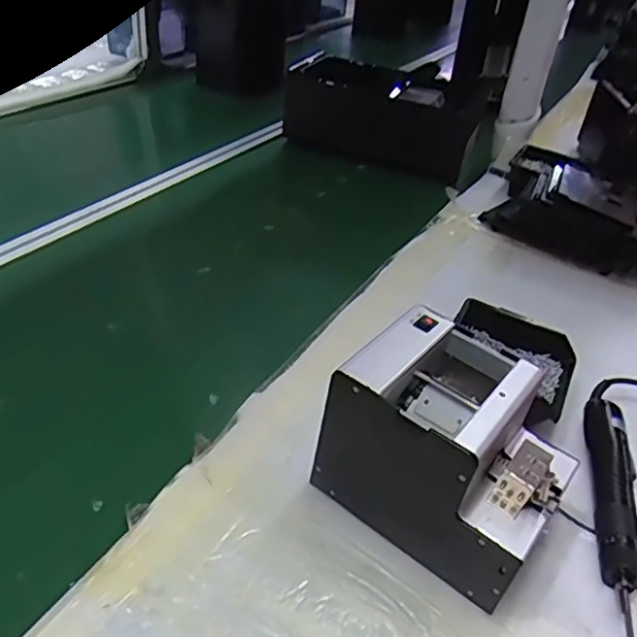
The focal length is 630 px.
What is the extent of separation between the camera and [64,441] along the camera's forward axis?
721 mm

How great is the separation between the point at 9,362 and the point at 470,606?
1.806 ft

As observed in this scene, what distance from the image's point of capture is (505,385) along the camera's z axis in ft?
1.60

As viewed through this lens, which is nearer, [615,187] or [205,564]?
[205,564]

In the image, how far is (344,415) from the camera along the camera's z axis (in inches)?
19.34

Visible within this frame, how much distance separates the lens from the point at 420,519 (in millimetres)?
487

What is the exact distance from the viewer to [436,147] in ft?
3.87

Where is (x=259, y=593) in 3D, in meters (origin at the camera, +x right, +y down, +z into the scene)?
(-0.044, 0.207, 0.474)

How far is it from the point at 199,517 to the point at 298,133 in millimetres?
876

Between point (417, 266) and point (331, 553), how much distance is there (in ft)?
1.44

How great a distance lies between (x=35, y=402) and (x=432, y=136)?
82.2 centimetres

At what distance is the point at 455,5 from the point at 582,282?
2.04 metres

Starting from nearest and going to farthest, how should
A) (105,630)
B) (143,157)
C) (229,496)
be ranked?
(105,630), (229,496), (143,157)

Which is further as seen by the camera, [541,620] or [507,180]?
[507,180]

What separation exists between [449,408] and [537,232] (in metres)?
0.54

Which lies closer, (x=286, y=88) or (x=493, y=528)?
(x=493, y=528)

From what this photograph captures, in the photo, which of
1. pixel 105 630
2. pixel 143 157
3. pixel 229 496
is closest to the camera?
pixel 105 630

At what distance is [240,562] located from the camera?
491 mm

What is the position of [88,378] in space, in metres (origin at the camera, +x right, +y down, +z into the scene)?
(-0.269, 0.070, 0.737)

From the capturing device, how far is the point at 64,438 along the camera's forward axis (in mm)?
721

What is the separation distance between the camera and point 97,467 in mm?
725

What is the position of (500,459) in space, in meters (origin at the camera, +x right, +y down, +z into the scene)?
(0.149, 0.116, 0.515)

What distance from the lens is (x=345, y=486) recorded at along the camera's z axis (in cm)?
53.1
